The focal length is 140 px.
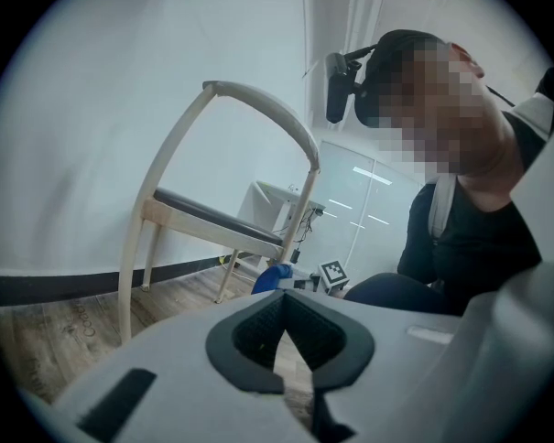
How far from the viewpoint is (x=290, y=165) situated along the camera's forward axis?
1.750 metres

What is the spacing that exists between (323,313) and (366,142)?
3.061m

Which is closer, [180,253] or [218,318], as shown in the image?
[218,318]

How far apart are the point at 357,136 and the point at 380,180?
947 millimetres

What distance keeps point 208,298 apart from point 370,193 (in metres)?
2.533

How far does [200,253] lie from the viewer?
0.774 metres

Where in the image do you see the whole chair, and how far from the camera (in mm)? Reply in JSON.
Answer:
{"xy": [217, 221], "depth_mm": 272}

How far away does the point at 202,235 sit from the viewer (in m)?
0.255

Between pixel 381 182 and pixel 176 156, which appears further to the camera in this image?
pixel 381 182

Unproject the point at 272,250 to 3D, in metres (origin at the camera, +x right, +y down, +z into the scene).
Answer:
(-0.012, 0.075, 0.354)

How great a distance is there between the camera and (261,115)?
843 mm

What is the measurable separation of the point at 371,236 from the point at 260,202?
1.826 meters

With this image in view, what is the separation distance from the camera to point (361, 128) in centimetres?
216.2

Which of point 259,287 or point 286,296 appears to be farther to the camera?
point 259,287

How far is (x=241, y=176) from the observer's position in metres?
0.932

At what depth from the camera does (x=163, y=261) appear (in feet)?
1.704

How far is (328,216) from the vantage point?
2.108 metres

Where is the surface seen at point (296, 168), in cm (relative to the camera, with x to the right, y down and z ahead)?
(28.1, -77.8, 196.1)
